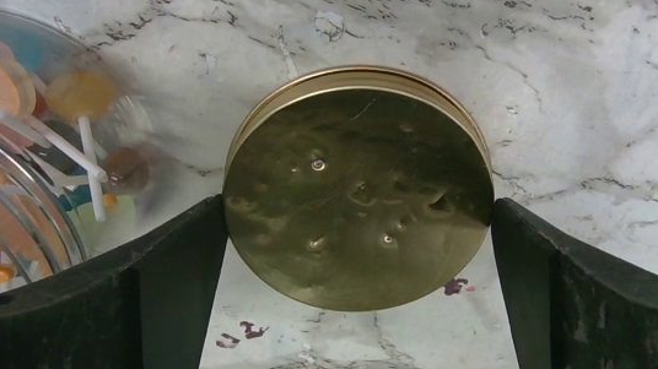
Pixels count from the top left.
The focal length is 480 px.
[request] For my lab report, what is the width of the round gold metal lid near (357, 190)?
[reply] My estimate is 7.7 centimetres.
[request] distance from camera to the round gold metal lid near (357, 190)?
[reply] The camera is 13.8 centimetres from the round gold metal lid near (357, 190).
